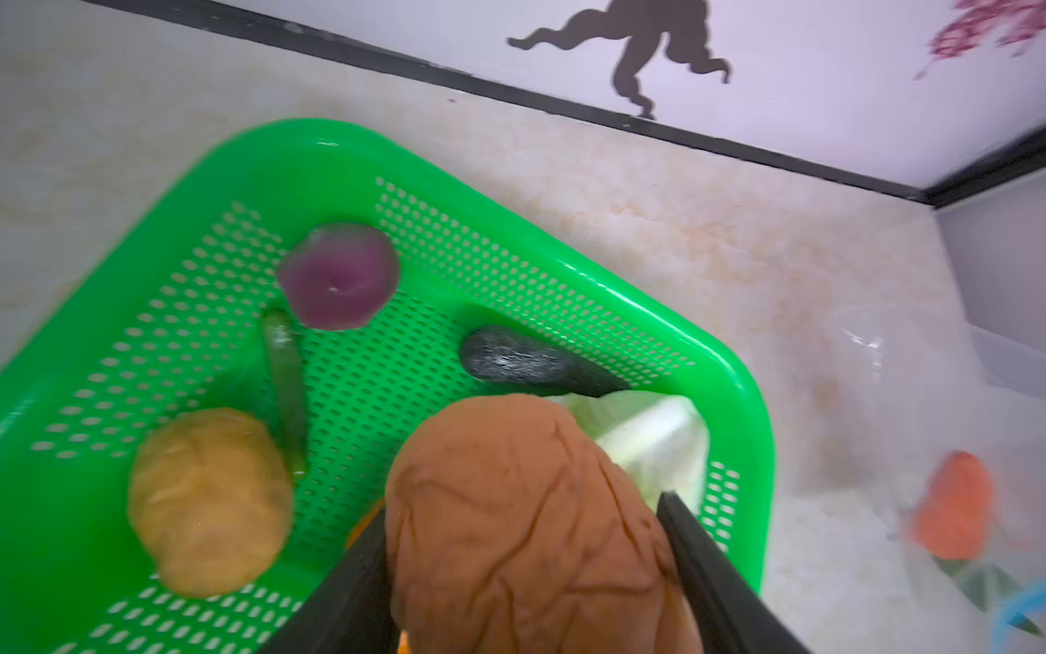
The potato, length end to end (centimeters)?
about 8.7cm

please estimate depth for the basket
(Unit: centimeters)
about 18.2cm

